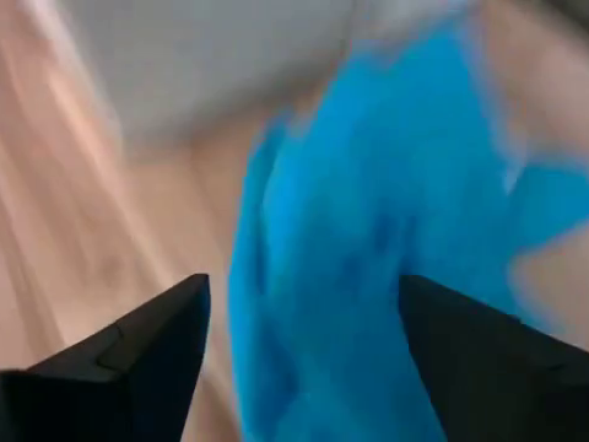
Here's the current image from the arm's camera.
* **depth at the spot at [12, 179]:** 18.8 cm.
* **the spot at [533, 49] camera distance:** 27.3 cm.
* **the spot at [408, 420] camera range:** 12.0 cm.
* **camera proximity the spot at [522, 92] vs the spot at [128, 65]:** The spot at [128, 65].
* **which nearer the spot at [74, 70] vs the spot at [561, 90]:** The spot at [74, 70].
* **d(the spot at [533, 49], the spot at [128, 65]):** 26.0 cm.
